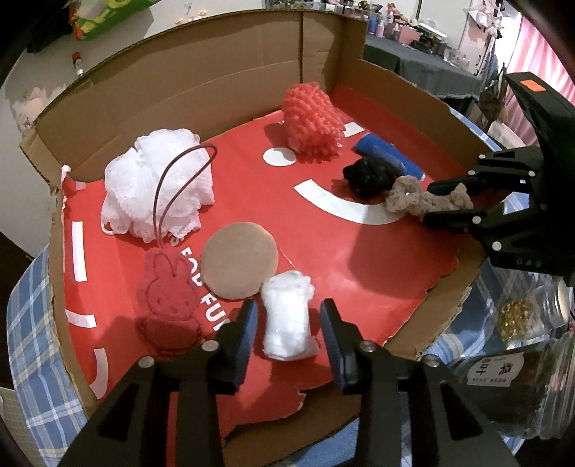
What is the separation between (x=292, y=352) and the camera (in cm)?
10.9

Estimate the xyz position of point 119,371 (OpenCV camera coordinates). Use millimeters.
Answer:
(-103, 74, 89)

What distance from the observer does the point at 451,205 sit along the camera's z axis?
13.9 cm

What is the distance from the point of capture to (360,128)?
0.759 ft

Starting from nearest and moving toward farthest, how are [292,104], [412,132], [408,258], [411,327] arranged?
[411,327] < [408,258] < [292,104] < [412,132]

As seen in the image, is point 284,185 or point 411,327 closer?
point 411,327

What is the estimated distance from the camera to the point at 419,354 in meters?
0.089

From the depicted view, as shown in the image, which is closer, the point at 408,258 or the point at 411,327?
the point at 411,327

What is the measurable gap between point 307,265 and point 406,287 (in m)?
0.076

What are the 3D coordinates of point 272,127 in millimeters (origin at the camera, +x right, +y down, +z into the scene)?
(-17, -138, 222)

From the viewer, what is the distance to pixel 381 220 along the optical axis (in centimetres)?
16.8

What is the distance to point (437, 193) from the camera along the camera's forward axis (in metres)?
0.159

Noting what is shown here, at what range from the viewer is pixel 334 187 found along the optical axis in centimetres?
18.2

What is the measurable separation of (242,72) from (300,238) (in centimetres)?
18.2

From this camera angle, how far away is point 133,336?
108 mm

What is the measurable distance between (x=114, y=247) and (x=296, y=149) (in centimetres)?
18.2

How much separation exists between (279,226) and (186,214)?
0.069 meters

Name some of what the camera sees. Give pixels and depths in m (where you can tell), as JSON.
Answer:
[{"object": "white mesh pouf", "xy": [133, 188]}, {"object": "cardboard box", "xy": [230, 72], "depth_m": 0.161}, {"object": "white wrapped cotton roll", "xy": [288, 320], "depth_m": 0.115}, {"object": "coral knit pouf", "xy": [313, 119], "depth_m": 0.166}]
